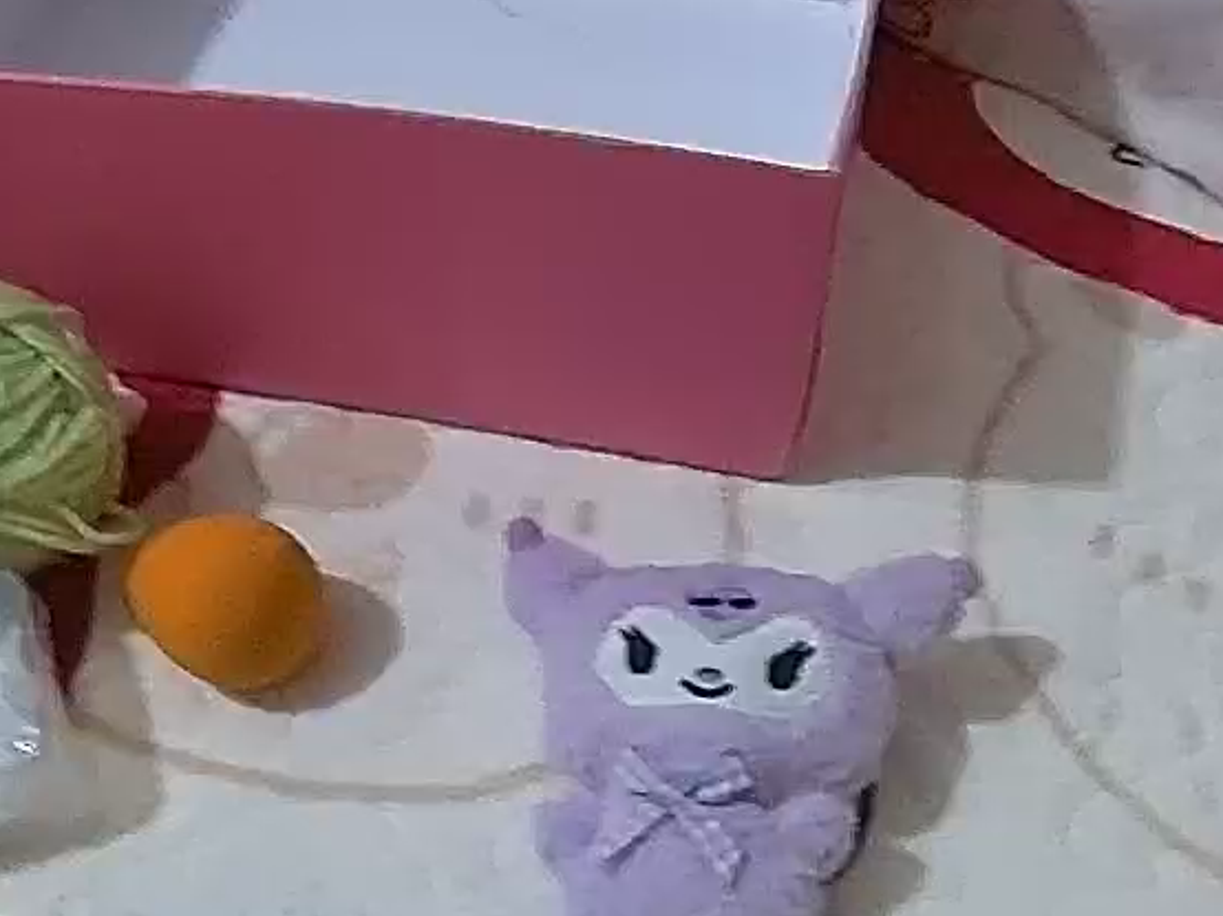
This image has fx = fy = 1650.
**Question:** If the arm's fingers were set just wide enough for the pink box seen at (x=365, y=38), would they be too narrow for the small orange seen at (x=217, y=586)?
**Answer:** no

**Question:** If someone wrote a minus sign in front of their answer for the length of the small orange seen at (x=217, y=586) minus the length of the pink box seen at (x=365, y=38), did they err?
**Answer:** no

